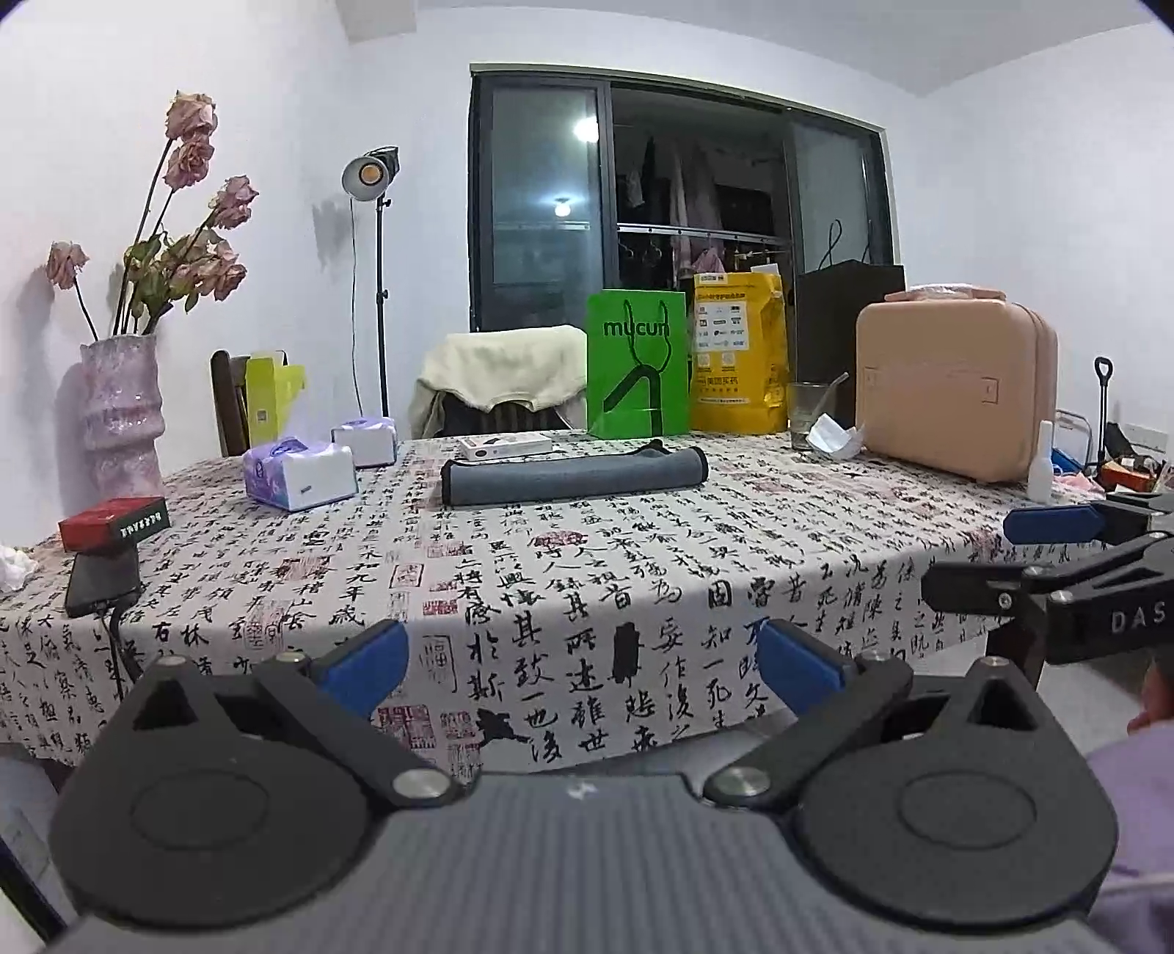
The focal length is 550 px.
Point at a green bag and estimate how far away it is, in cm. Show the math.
Position in the image: (637, 365)
Edge pixels: (588, 364), (688, 362)
Size in the image = sqrt((688 - 588)**2 + (364 - 362)**2) = 100 px
Real size ~ 18.7 cm
Distance = focal length * real size / size in the image = 550 * 18.7 / 100 = 102.8 cm
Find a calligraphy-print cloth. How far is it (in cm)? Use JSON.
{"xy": [588, 588], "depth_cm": 35.7}
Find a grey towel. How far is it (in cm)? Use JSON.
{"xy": [574, 479], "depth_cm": 58.1}
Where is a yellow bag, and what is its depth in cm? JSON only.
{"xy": [738, 353], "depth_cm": 97.6}
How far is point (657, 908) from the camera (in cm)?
4.0
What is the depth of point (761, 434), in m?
0.990
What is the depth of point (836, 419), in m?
0.824
